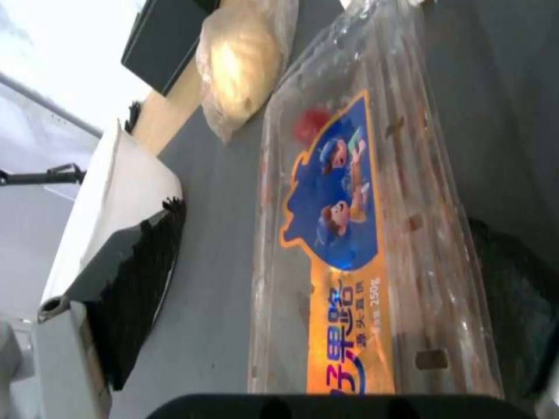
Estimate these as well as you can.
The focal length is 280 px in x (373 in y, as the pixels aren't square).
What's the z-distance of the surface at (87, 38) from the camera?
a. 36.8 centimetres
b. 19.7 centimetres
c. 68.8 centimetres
c
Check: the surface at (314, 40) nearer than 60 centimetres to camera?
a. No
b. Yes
b
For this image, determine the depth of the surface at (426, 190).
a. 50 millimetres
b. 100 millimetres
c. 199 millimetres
b
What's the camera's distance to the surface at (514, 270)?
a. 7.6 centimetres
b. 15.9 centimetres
a
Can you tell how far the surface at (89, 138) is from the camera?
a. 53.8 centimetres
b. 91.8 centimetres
b
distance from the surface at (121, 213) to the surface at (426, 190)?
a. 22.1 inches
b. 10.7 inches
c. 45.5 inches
b
